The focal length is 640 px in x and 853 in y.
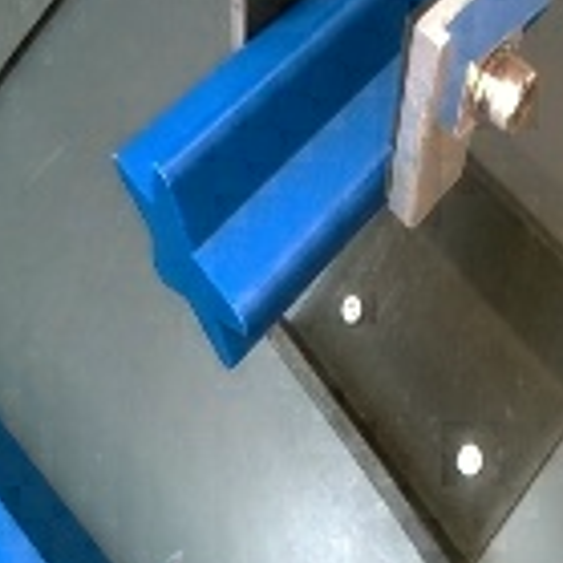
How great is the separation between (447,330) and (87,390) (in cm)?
20.1

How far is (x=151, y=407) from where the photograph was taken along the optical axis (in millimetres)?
348

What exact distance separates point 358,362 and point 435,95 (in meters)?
0.207

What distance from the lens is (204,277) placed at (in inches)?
5.04

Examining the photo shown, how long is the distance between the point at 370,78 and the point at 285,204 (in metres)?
0.035

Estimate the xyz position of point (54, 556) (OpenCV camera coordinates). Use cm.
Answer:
(-10.5, 9.6, 30.3)

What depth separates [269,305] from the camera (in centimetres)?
12.6

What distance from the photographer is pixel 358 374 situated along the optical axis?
0.306 m

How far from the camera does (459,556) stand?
26.4 centimetres

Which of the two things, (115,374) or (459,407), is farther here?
(115,374)

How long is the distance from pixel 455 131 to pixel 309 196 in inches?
1.32

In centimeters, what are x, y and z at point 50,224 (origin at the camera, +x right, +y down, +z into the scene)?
(-14.3, -2.7, 39.7)

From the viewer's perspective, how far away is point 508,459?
0.277 metres

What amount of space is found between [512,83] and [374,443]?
18.9cm

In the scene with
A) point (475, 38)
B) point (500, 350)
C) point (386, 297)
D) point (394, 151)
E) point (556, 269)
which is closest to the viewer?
point (475, 38)

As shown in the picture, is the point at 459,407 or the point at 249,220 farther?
the point at 459,407

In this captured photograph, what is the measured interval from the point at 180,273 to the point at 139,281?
9.23 inches

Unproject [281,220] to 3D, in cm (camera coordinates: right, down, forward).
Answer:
(0.0, -1.0, 13.2)

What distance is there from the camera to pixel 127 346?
1.185 ft

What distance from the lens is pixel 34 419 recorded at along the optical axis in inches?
14.65

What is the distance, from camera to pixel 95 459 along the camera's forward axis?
35.3 centimetres

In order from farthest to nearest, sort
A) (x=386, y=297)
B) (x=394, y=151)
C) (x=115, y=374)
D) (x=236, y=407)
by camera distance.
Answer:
(x=115, y=374)
(x=236, y=407)
(x=386, y=297)
(x=394, y=151)

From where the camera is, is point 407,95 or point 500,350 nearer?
point 407,95
